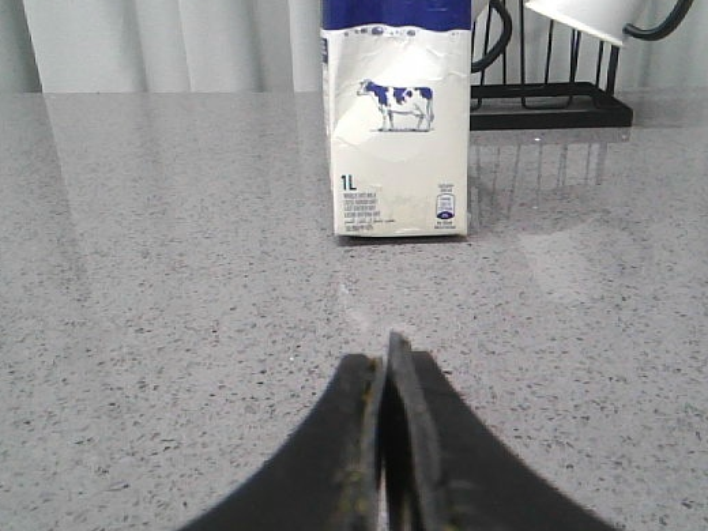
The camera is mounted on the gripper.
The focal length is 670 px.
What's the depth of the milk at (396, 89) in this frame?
It's about 332 millimeters away.
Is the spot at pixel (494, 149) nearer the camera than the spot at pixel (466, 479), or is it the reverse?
The spot at pixel (466, 479) is nearer the lens.
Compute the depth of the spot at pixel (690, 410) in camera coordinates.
235 millimeters from the camera.
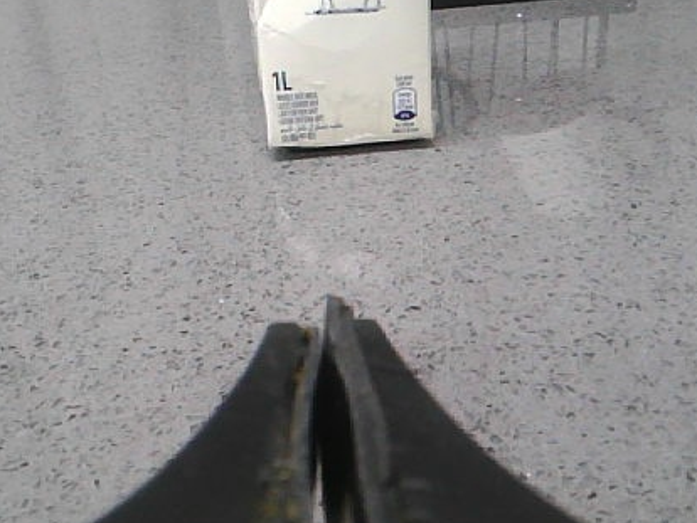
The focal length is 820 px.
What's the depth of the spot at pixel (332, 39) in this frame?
It's about 336 millimeters away.
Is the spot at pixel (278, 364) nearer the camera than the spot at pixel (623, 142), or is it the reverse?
The spot at pixel (278, 364) is nearer the lens.
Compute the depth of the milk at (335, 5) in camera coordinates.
329 millimeters from the camera.
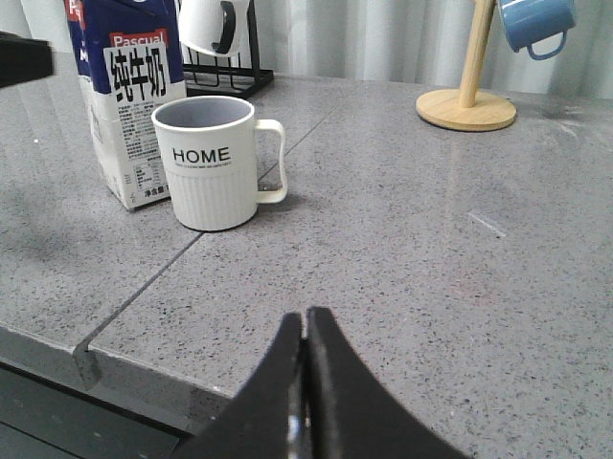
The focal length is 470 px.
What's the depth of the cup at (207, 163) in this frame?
It's about 371 millimeters away.
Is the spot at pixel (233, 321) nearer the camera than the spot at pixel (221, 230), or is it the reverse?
The spot at pixel (233, 321) is nearer the lens.
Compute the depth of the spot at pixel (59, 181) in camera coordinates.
496 millimeters from the camera.
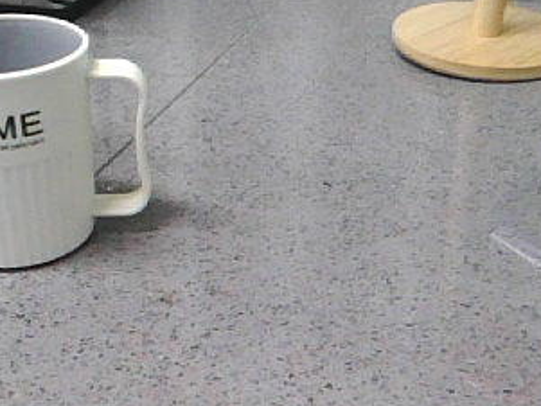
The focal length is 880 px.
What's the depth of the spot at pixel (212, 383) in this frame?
It's about 337 millimeters away.
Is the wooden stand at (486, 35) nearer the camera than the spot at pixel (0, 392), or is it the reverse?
The spot at pixel (0, 392) is nearer the lens.
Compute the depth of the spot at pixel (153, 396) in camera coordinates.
329 millimeters from the camera.
